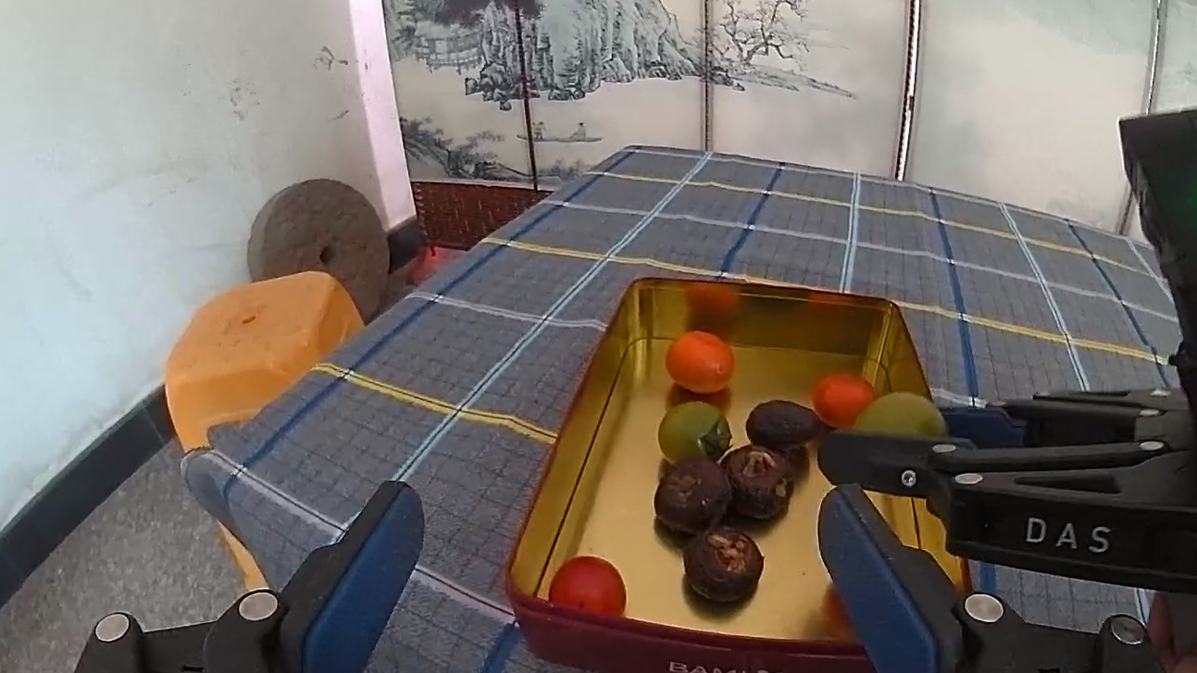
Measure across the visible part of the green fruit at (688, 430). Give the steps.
True size ≈ 3.6 cm
Edges: (659, 432), (730, 429)
Size in pixels = √((730 - 659)² + (432 - 429)²) = 71 px
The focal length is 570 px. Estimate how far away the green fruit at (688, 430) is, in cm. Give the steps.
Distance = focal length · true size / size in pixels = 570 · 3.6 / 71 = 28.9 cm
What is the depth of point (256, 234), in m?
1.304
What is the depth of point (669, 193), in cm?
63.4
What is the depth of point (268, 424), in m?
0.331
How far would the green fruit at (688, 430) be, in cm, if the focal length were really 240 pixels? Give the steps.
Distance = focal length · true size / size in pixels = 240 · 3.6 / 71 = 12.2 cm
